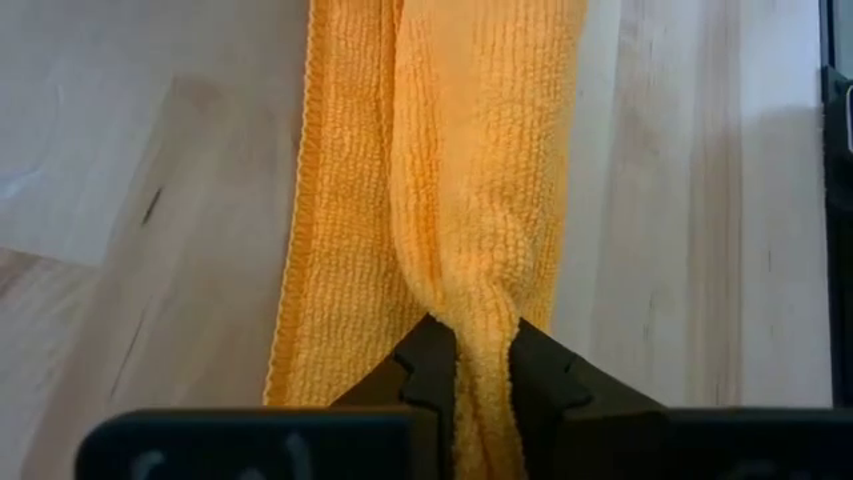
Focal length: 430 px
Left/right offset of the orange towel near (453, 187) with respect to the end effector, in cm?
Left: 0.5 cm.
In the image seen by the wrist camera, must the arm shift upward or downward to aim at the orange towel near (453, 187)?
A) up
B) down
A) up
